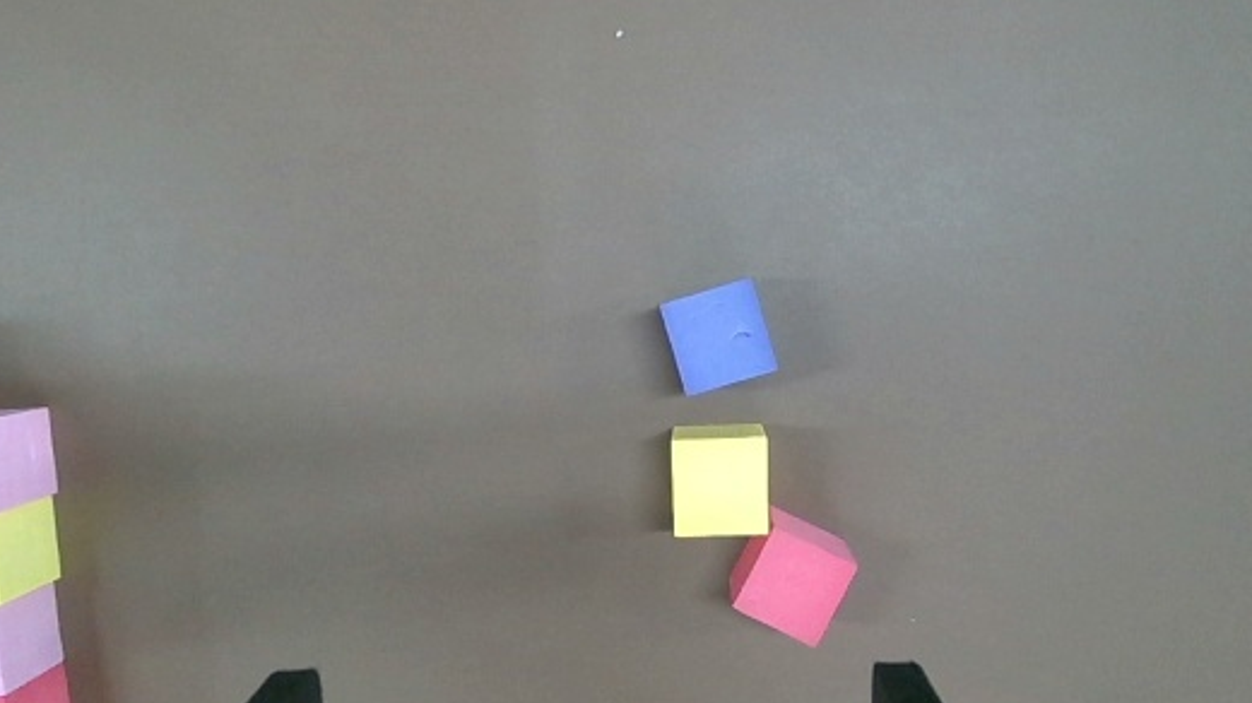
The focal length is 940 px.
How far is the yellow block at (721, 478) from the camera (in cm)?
59.2
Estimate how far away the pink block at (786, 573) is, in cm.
58.4
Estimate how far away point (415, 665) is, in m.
0.660
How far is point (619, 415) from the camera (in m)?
0.640
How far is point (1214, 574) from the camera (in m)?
0.625
